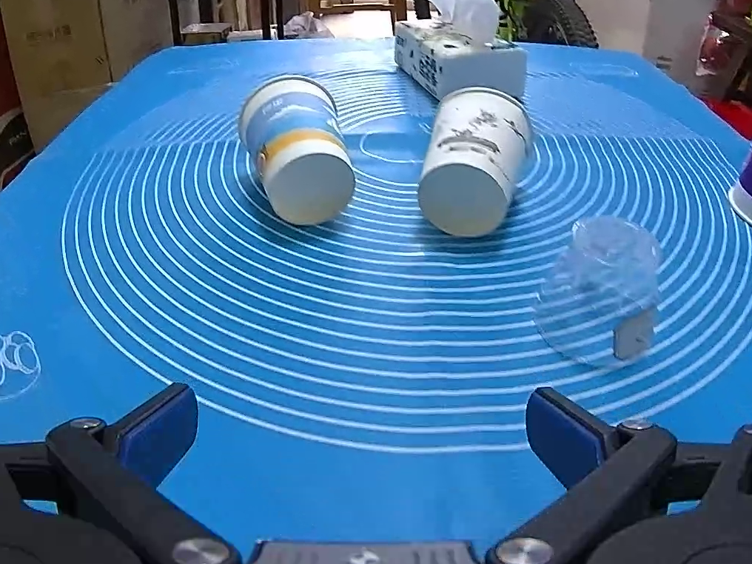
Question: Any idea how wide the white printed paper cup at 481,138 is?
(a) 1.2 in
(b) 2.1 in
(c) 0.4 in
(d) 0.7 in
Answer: (b)

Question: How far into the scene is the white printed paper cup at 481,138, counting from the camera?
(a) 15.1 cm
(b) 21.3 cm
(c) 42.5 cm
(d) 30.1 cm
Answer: (d)

